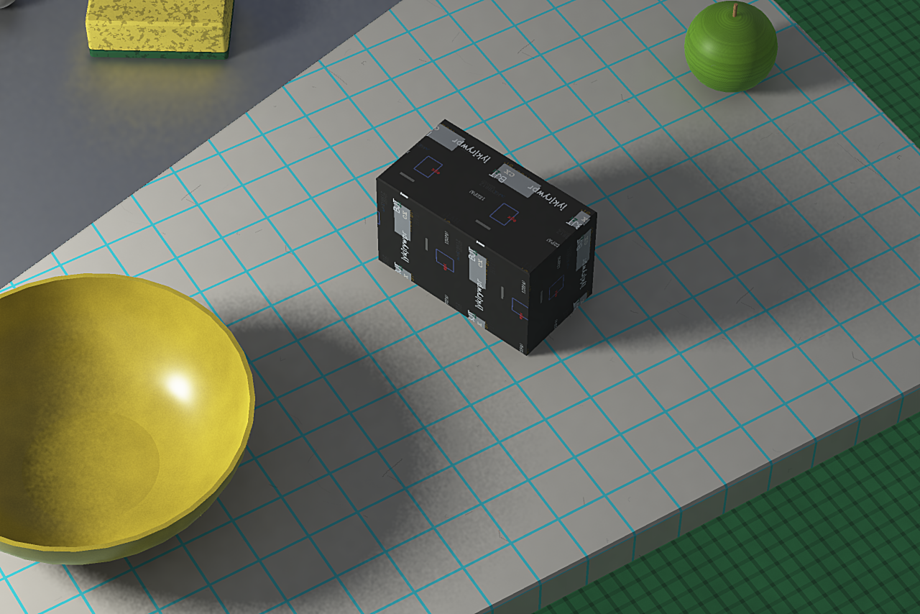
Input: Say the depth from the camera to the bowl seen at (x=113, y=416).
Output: 1.58m
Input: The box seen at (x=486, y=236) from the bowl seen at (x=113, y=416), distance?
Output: 0.25m
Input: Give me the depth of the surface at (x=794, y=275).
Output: 1.65m
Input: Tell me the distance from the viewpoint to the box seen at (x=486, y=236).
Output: 1.57m
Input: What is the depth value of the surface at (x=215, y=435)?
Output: 1.55m
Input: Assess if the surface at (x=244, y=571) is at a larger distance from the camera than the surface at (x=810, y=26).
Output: no
